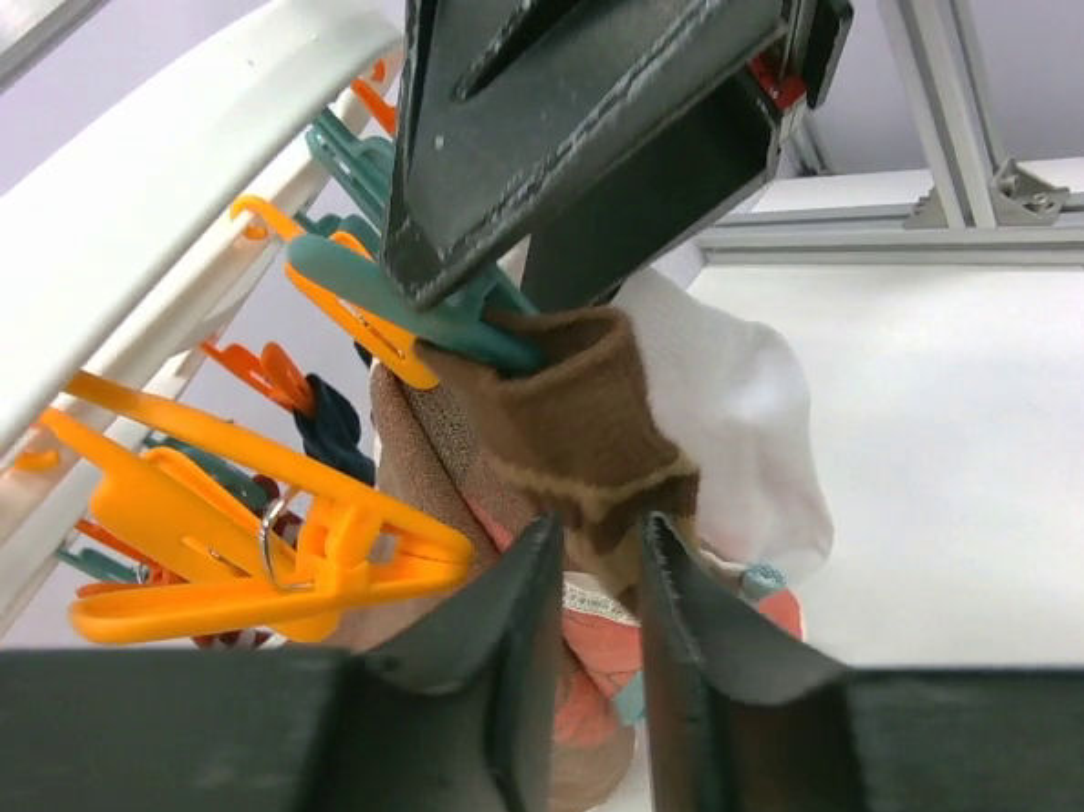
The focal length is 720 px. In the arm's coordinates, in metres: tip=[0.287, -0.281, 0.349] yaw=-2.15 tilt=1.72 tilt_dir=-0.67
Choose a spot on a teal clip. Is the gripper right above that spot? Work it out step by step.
Teal clip: pixel (451, 327)
Spot straight below the gripper: (597, 530)
Offset right in the picture ≈ -0.002 m
Offset up in the picture ≈ 0.016 m
Picture right, in the arm's axes = (cos(yaw), sin(yaw)) = (cos(-2.15), sin(-2.15)) = (-0.547, -0.837)
Picture up, in the arm's axes = (-sin(yaw), cos(yaw)) = (0.837, -0.547)
Move = offset right × picture right + offset up × picture up = -0.002 × (-0.547, -0.837) + 0.016 × (0.837, -0.547) = (0.014, -0.007) m
New position = tip + move = (0.287, -0.281) + (0.014, -0.007) = (0.301, -0.288) m
Distance to move = √(0.014² + (-0.007)²) = 0.016 m
Lined up (within 0.02 m)? 0.016 < 0.02, so yes
